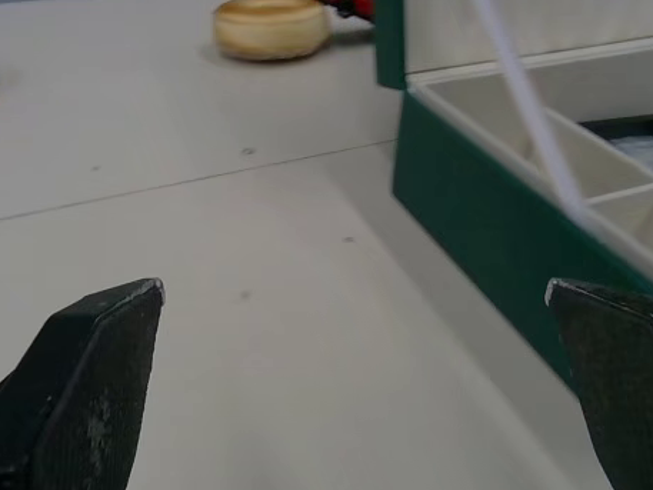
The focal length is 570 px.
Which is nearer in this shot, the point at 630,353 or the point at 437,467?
the point at 630,353

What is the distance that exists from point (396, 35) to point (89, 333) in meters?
0.225

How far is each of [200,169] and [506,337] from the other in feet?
0.621

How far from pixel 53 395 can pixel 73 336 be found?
1.1 cm

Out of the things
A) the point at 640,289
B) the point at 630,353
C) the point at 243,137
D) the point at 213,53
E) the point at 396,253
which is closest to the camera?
the point at 630,353

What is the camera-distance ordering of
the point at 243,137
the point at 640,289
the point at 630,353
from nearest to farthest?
1. the point at 630,353
2. the point at 640,289
3. the point at 243,137

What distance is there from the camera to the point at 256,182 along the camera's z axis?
1.019ft

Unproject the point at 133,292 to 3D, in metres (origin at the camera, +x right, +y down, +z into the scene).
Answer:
(-0.031, 0.008, 0.089)

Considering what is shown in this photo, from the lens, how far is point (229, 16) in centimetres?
42.5

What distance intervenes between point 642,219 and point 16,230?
29.2 cm

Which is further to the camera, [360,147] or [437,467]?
[360,147]

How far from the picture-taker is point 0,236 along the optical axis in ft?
0.886

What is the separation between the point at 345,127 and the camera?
0.357 metres

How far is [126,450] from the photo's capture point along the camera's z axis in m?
0.081

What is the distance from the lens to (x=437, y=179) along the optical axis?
25.3cm

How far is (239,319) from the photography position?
0.755 feet

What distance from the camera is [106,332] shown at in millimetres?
75

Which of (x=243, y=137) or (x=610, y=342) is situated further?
(x=243, y=137)

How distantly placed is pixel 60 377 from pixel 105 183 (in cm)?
26.4

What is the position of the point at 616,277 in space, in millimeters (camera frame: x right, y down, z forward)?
(86, 10, 170)

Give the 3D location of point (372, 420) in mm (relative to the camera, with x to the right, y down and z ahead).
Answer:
(16, 61, 195)

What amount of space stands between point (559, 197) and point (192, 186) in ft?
0.632

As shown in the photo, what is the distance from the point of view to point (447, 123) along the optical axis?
0.792ft
